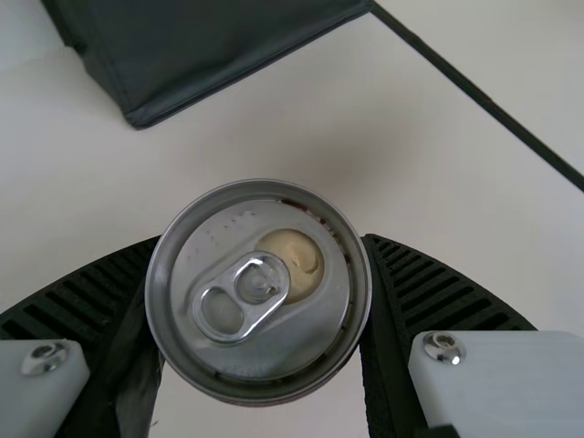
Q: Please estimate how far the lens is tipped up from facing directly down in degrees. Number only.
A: 22
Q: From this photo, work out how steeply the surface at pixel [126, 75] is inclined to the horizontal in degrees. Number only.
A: 83
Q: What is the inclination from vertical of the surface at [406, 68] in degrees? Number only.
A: 90
